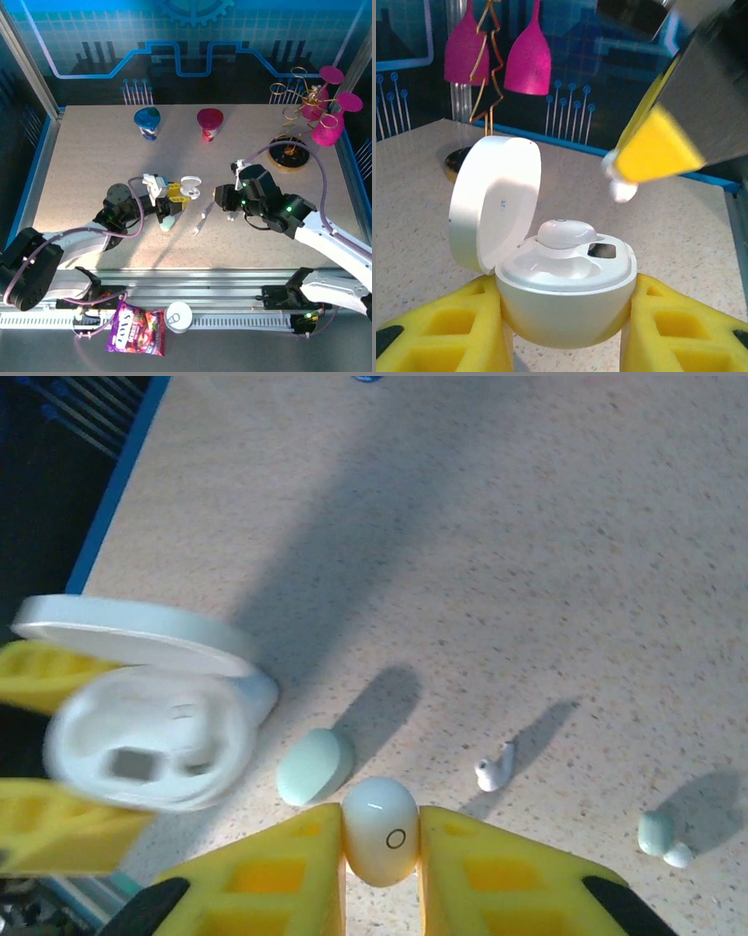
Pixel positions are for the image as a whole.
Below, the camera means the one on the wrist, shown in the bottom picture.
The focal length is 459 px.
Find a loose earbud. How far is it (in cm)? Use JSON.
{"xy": [497, 771], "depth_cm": 26.6}
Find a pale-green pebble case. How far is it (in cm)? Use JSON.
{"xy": [316, 767], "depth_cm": 31.3}
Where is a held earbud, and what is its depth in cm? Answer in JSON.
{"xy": [380, 840], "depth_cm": 8.2}
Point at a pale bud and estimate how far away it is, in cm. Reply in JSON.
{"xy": [661, 833], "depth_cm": 22.2}
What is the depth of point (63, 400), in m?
0.621
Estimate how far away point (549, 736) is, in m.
0.270
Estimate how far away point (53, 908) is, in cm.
43.0
